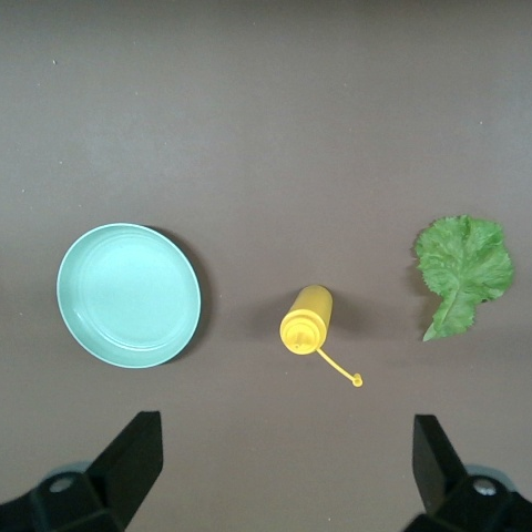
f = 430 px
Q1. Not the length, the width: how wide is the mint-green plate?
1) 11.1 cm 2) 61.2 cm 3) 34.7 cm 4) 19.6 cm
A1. 4) 19.6 cm

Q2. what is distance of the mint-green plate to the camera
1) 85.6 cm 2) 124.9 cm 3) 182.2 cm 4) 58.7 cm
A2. 4) 58.7 cm

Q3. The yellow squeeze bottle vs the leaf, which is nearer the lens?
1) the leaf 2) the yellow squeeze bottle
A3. 2) the yellow squeeze bottle

